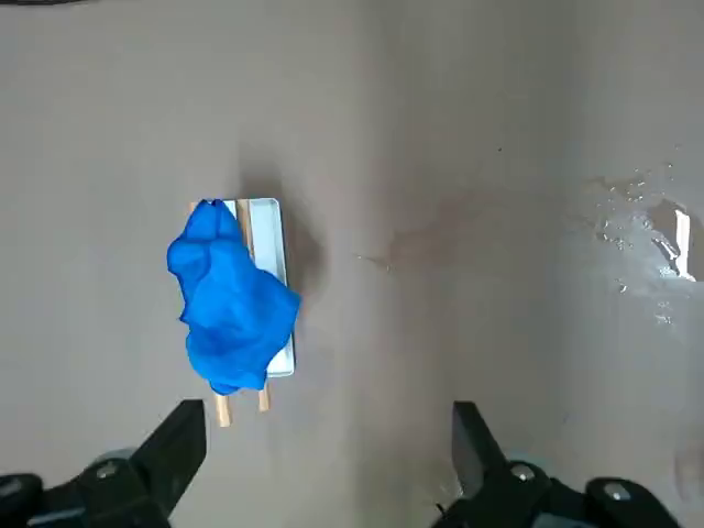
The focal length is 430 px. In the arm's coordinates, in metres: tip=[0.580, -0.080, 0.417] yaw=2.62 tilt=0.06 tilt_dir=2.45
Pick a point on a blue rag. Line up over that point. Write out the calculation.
Blue rag: at (240, 312)
Spot straight below the gripper: (334, 265)
Error right in the picture ≈ -0.091 m
Error up in the picture ≈ -0.026 m
Picture right, in the arm's axes = (cos(yaw), sin(yaw)) = (cos(2.62), sin(2.62)) = (-0.867, 0.498)
Picture up, in the arm's axes = (-sin(yaw), cos(yaw)) = (-0.498, -0.867)
Move = error right * picture right + error up * picture up = -0.091 * (-0.867, 0.498) + (-0.026) * (-0.498, -0.867) = (0.092, -0.023) m
New position = tip + move = (0.580, -0.080) + (0.092, -0.023) = (0.672, -0.103) m
Length of the move = sqrt(0.092^2 + (-0.023)^2) = 0.095 m
Lined up already (within 0.02 m)? 0.095 >= 0.02, so no
